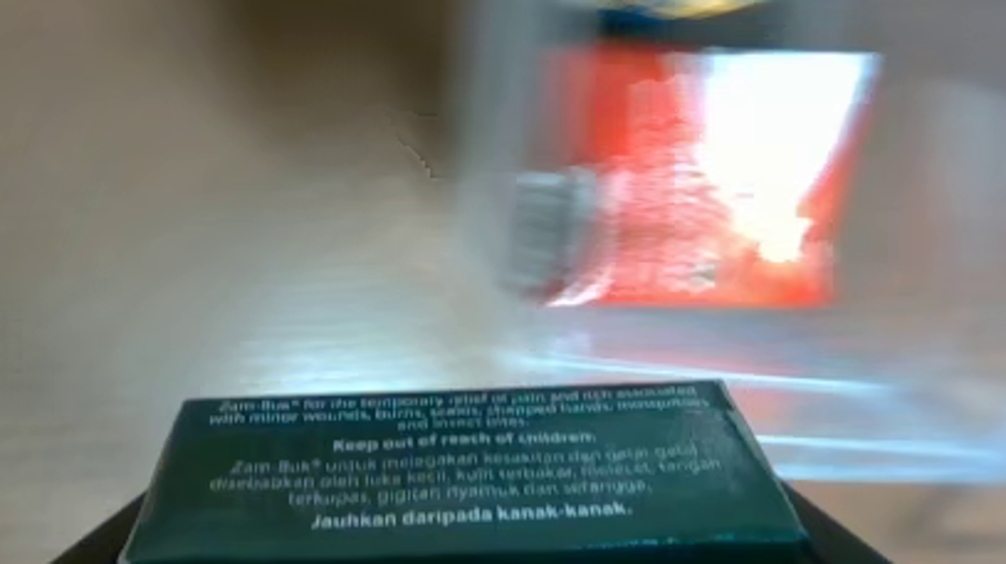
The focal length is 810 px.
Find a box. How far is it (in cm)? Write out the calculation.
Position in the image: (414, 533)
Endpoints: (134, 530), (802, 530)
Apparent size = 802 - 134 = 668 px
Physical size ~ 5.6 cm
Distance = focal length * physical size / apparent size = 810 * 5.6 / 668 = 6.8 cm
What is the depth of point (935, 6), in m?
0.253
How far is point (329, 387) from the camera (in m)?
0.239
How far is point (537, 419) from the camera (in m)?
0.077
